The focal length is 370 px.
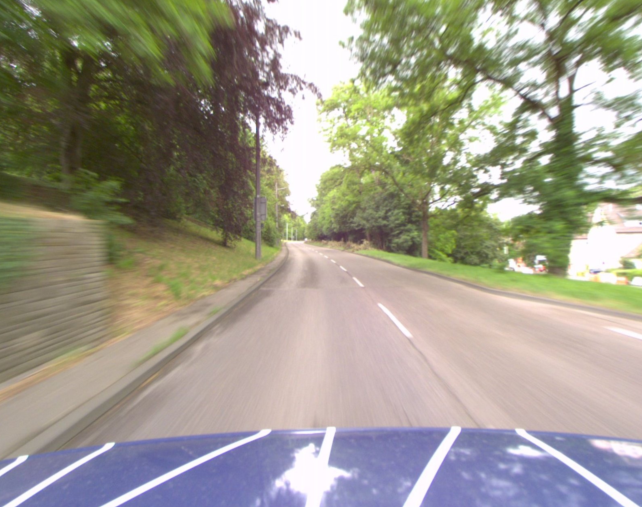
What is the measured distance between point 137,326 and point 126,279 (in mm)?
3049

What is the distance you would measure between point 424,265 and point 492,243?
3673 centimetres

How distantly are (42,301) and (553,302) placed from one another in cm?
947

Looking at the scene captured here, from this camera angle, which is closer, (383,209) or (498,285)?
(498,285)

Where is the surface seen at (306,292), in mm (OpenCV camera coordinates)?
(-428, 1221, 11698)

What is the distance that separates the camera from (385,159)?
26599mm

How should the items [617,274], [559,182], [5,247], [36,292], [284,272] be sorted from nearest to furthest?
[5,247] → [36,292] → [559,182] → [284,272] → [617,274]

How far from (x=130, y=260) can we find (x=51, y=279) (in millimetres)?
5910

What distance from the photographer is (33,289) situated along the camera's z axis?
14.4ft

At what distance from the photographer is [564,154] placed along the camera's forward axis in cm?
1233

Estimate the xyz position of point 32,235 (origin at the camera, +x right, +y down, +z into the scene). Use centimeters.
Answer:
(-339, -21, 446)

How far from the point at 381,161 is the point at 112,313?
74.9ft

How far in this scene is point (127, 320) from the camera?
22.4 feet

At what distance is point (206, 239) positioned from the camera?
24038mm

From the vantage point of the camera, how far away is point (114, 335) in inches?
238

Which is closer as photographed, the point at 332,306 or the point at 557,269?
the point at 332,306

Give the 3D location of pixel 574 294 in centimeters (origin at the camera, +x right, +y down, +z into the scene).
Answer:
(599, 95, 855)

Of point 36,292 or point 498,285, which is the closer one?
point 36,292

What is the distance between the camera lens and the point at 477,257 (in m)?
49.0

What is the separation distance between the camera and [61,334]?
484cm

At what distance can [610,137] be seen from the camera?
45.4ft

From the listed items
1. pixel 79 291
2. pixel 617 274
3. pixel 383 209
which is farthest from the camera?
pixel 617 274

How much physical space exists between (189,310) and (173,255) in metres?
7.57
